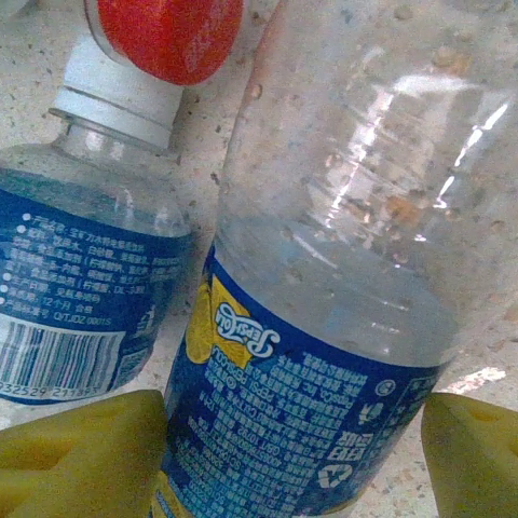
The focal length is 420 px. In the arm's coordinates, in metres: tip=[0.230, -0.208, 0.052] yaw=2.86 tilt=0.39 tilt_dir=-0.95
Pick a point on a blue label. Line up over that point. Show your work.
Blue label: pixel (277, 405)
Spot straight below the gripper: (293, 412)
Offset right in the image ≈ 0.002 m
Offset up in the image ≈ 0.011 m
Image right, in the arm's axes = (cos(yaw), sin(yaw)) = (cos(2.86), sin(2.86)) = (-0.961, 0.278)
Image up, in the arm's axes = (-sin(yaw), cos(yaw)) = (-0.278, -0.961)
Move = offset right × image right + offset up × image up = 0.002 × (-0.961, 0.278) + 0.011 × (-0.278, -0.961) = (-0.005, -0.010) m
Target = tip + move = (0.230, -0.208) + (-0.005, -0.010) = (0.225, -0.218) m
Length of the move = √((-0.005)² + (-0.010)²) = 0.011 m
Lined up before the move (within 0.02 m)? 0.011 < 0.02, so yes
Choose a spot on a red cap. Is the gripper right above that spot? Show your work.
Red cap: pixel (169, 32)
Spot straight below the gripper: (293, 412)
Offset right in the image ≈ -0.026 m
Offset up in the image ≈ 0.080 m
Image right, in the arm's axes = (cos(yaw), sin(yaw)) = (cos(2.86), sin(2.86)) = (-0.961, 0.278)
Image up, in the arm's axes = (-sin(yaw), cos(yaw)) = (-0.278, -0.961)
Move = offset right × image right + offset up × image up = -0.026 × (-0.961, 0.278) + 0.080 × (-0.278, -0.961) = (0.003, -0.084) m
Target = tip + move = (0.230, -0.208) + (0.003, -0.084) = (0.233, -0.292) m
Length of the move = √(0.003² + (-0.084)²) = 0.084 m
Lined up (within 0.02 m)? 0.084 ≥ 0.02, so no
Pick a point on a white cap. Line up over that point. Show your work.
White cap: pixel (118, 95)
Spot straight below the gripper: (293, 412)
Offset right in the image ≈ -0.050 m
Offset up in the image ≈ 0.071 m
Image right, in the arm's axes = (cos(yaw), sin(yaw)) = (cos(2.86), sin(2.86)) = (-0.961, 0.278)
Image up, in the arm's axes = (-sin(yaw), cos(yaw)) = (-0.278, -0.961)
Move = offset right × image right + offset up × image up = -0.050 × (-0.961, 0.278) + 0.071 × (-0.278, -0.961) = (0.028, -0.082) m
Target = tip + move = (0.230, -0.208) + (0.028, -0.082) = (0.258, -0.290) m
Length of the move = √(0.028² + (-0.082)²) = 0.087 m
Lined up before the move (within 0.02 m)? 0.087 ≥ 0.02, so no
